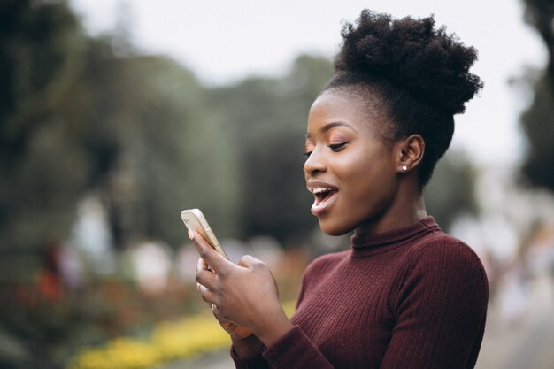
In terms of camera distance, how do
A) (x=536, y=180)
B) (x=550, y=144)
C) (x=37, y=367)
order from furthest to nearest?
(x=536, y=180), (x=550, y=144), (x=37, y=367)

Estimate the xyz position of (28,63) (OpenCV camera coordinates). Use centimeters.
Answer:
(-302, -148, 857)

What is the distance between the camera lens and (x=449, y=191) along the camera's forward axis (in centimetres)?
5828

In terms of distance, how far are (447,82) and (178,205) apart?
29.9 m

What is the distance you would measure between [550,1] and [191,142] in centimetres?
2779

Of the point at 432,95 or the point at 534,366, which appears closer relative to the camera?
the point at 432,95

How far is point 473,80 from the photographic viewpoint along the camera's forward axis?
1.85m

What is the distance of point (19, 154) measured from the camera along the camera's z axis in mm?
9898

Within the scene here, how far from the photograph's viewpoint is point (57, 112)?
13836 mm

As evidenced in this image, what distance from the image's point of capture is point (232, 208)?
33.9 m

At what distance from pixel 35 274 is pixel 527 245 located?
753 inches

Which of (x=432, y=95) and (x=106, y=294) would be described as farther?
(x=106, y=294)

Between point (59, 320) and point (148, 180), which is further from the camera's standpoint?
point (148, 180)

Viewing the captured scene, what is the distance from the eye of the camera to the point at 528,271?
66.6 ft

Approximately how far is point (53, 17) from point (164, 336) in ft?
16.4

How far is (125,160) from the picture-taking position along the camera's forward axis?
29.7 m

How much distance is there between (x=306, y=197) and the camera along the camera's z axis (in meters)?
39.7

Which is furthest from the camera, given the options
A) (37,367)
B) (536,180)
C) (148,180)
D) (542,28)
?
(148,180)

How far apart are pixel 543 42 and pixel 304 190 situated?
3643 centimetres

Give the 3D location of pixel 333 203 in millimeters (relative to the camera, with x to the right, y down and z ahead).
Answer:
(147, 49, 1844)

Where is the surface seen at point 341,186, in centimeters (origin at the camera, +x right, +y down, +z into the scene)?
(17, 0, 183)

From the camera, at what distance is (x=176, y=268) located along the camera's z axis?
21.0 meters

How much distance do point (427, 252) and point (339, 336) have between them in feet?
0.99
